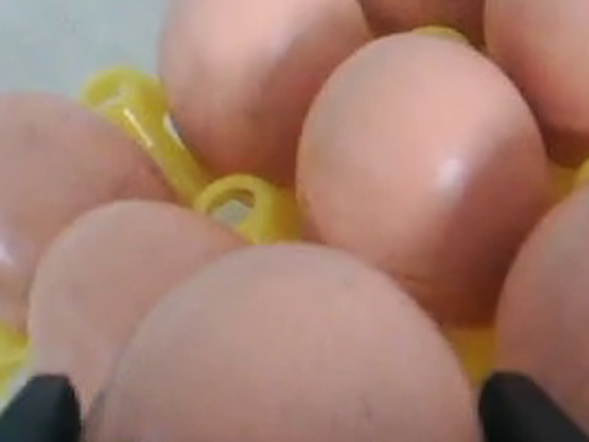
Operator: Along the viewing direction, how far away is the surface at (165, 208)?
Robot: 173 millimeters
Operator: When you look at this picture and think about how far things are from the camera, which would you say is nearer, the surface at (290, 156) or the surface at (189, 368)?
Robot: the surface at (189, 368)
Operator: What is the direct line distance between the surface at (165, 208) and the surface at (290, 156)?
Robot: 36 millimeters
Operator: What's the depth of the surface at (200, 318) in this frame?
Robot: 98 millimeters
